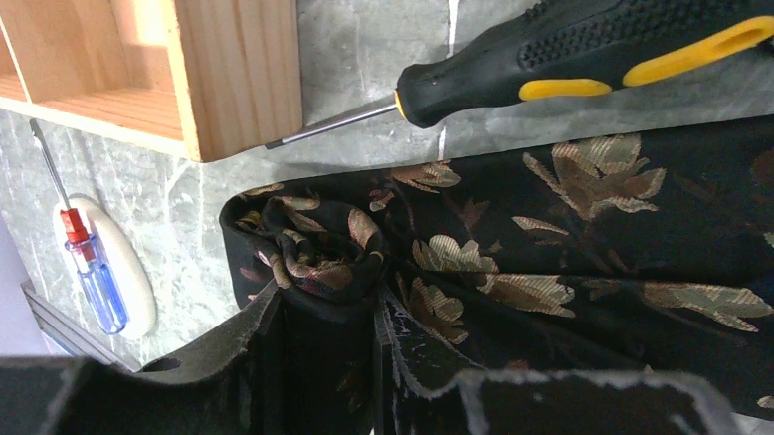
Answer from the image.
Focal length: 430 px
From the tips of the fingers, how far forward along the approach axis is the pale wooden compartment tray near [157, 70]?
about 10.3 centimetres
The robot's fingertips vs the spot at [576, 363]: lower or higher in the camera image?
higher
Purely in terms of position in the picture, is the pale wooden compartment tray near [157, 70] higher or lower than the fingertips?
higher
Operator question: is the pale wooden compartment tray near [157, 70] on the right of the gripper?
no
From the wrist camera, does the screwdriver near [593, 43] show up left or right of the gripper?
right
